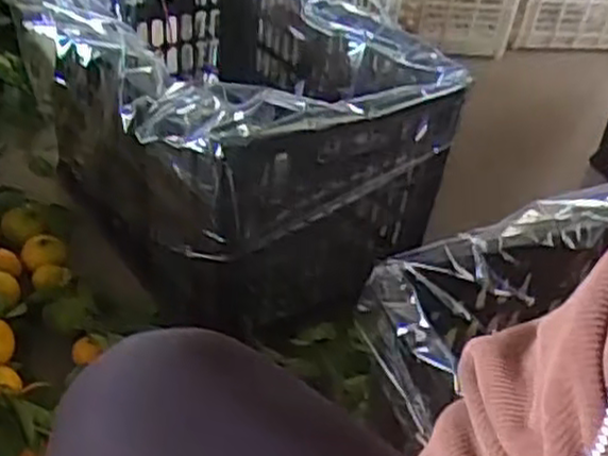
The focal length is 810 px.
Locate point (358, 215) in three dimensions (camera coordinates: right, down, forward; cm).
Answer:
(6.9, -1.6, 102.8)

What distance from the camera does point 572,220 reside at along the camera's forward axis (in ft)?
2.491

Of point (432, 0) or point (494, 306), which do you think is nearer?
point (494, 306)

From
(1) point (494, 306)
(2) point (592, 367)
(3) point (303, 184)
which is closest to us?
(2) point (592, 367)

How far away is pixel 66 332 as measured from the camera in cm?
93.1

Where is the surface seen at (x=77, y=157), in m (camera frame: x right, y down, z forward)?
(-0.304, -0.094, 1.080)

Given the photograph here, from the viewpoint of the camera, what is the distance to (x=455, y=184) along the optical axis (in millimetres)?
1515

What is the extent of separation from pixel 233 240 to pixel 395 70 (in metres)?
0.311

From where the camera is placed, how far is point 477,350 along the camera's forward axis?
33.2 cm

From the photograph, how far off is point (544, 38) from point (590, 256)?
942 millimetres

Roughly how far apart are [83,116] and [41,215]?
0.138m

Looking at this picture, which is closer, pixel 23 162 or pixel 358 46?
pixel 358 46

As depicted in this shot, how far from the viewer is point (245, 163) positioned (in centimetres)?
79.2

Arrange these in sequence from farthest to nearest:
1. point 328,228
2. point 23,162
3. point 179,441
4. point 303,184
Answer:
point 23,162 > point 328,228 > point 303,184 > point 179,441

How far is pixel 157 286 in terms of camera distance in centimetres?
96.8

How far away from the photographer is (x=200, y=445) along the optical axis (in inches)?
14.19

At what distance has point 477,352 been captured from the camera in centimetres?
33.2

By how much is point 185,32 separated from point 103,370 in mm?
866

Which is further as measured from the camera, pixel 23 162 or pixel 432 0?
pixel 432 0

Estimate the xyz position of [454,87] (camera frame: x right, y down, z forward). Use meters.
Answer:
(0.165, -0.154, 0.901)

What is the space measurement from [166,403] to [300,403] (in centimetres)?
7.1

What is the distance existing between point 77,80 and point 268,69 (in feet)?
1.141

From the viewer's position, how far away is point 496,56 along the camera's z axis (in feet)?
5.289
